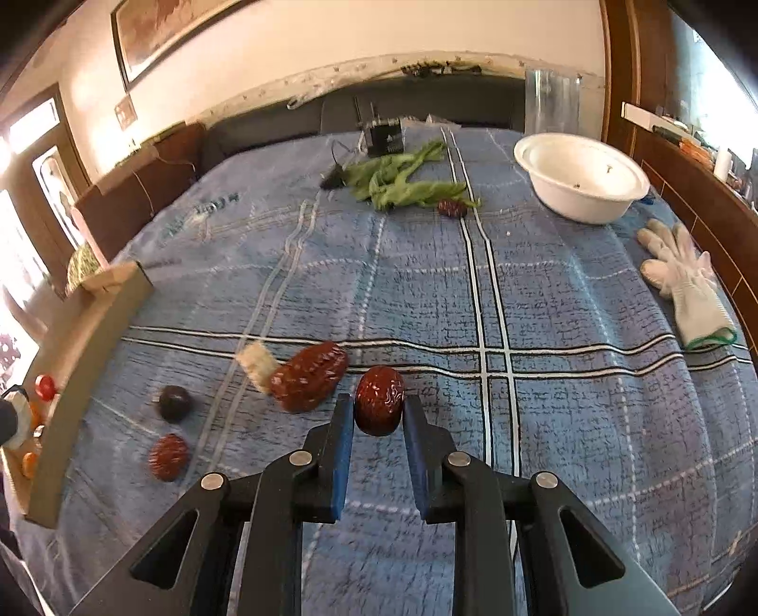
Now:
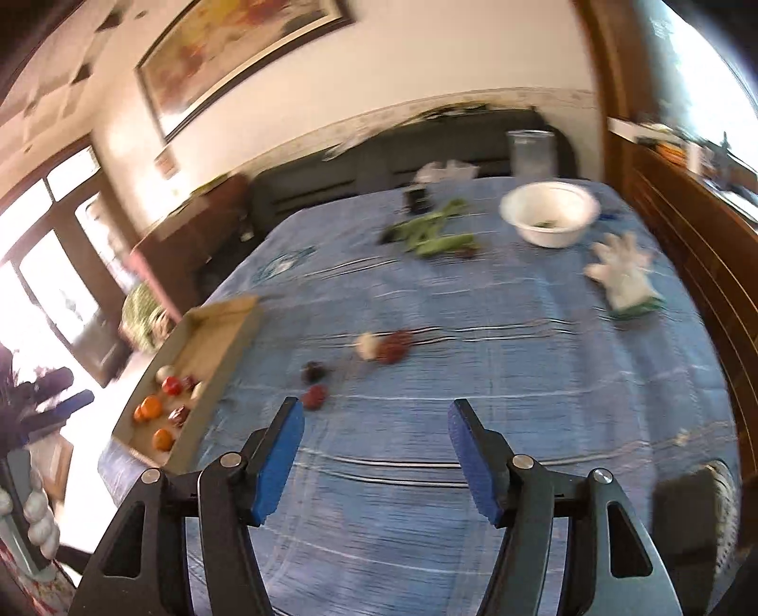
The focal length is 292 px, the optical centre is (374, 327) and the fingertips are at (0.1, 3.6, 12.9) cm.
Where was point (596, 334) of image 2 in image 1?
[671, 382]
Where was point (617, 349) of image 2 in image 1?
[697, 413]
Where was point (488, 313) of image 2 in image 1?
[489, 319]
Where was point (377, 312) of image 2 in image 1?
[294, 297]
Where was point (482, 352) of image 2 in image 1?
[483, 407]
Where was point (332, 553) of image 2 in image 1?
out of view
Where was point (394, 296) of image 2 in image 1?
[327, 269]
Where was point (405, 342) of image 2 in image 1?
[327, 369]
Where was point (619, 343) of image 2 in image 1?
[699, 403]
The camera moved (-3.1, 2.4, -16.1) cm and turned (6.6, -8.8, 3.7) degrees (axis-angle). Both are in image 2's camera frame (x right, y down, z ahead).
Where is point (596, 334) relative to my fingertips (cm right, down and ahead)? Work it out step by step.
Same point in image 1: (671, 382)
Lens distortion: too large to triangulate
Depth by eye ≈ 23.3 cm
Right of the camera ≈ 22.5 cm
Down from the camera ≈ 0.7 cm
Offset = (right, down, depth) - fingertips = (22.5, 0.7, 23.3) - (0.1, 3.6, 12.9) = (22.4, -2.9, 10.4) cm
Is that point where the fingertips would close? no
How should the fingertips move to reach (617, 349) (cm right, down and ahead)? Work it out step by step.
Same point in image 1: (697, 413)
Lens distortion: too large to triangulate
Depth by eye ≈ 20.7 cm
Right of the camera ≈ 23.3 cm
Down from the camera ≈ 2.1 cm
Offset = (right, down, depth) - fingertips = (23.3, 2.1, 20.7) - (0.1, 3.6, 12.9) = (23.2, -1.5, 7.8) cm
Is that point where the fingertips would close? no
